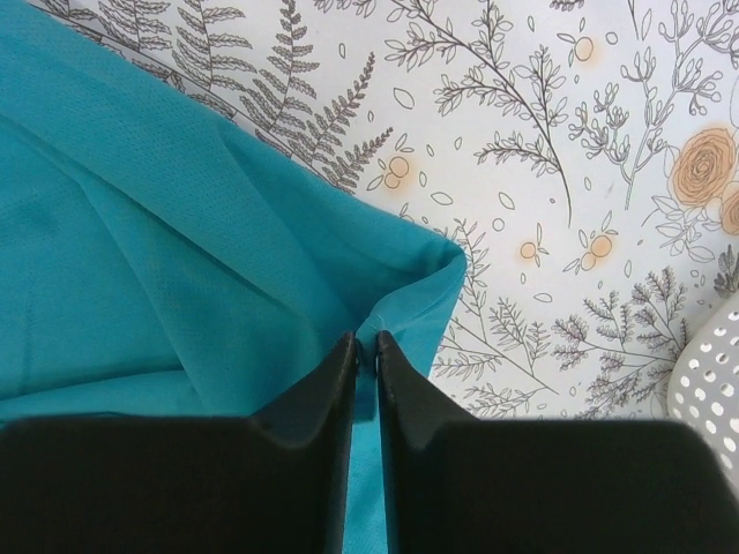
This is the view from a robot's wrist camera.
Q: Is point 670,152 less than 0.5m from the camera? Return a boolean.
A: True
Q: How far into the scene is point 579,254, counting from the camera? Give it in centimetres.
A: 23cm
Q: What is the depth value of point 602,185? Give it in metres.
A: 0.22m
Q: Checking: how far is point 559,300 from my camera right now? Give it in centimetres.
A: 24cm
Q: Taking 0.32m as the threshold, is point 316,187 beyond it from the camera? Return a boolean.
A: False
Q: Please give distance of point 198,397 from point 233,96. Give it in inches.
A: 5in
